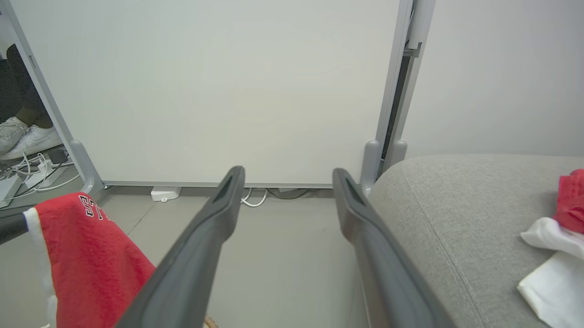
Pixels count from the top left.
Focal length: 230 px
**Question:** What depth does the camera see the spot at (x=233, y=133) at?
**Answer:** 66.2 centimeters

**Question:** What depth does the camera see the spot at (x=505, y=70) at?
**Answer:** 52.5 centimeters

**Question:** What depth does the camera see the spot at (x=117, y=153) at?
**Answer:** 72.1 centimeters

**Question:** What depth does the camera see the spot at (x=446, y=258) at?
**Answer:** 22.0 centimeters

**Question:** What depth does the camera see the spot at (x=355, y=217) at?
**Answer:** 8.0 centimeters

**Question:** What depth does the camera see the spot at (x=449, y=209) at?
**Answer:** 26.0 centimeters

